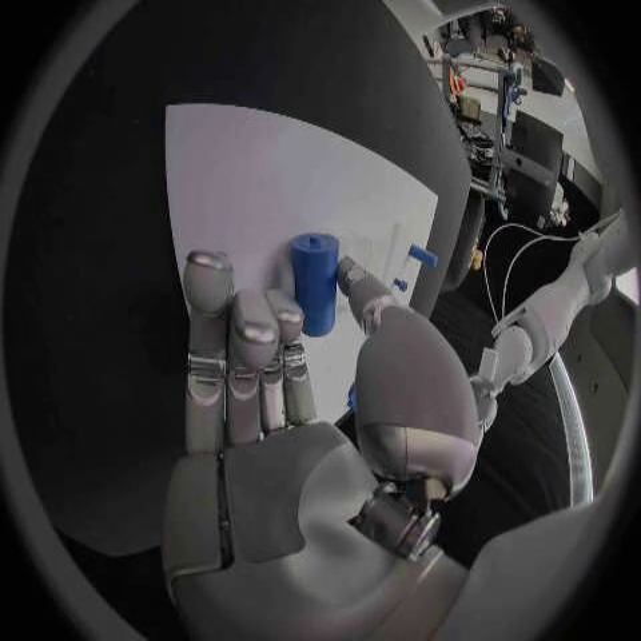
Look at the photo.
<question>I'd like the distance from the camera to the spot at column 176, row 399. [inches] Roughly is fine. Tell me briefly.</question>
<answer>From the lens, the spot at column 176, row 399 is about 5 inches away.</answer>
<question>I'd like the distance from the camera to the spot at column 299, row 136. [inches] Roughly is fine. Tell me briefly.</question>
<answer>From the lens, the spot at column 299, row 136 is about 4 inches away.</answer>
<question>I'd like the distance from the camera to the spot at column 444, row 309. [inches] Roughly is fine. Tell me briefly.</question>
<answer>From the lens, the spot at column 444, row 309 is about 71 inches away.</answer>
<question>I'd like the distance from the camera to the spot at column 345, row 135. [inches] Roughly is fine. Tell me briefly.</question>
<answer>From the lens, the spot at column 345, row 135 is about 4 inches away.</answer>
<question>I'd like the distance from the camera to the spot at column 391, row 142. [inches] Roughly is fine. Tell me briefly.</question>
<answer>From the lens, the spot at column 391, row 142 is about 5 inches away.</answer>
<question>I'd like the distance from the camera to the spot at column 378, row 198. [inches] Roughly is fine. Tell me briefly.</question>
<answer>From the lens, the spot at column 378, row 198 is about 6 inches away.</answer>
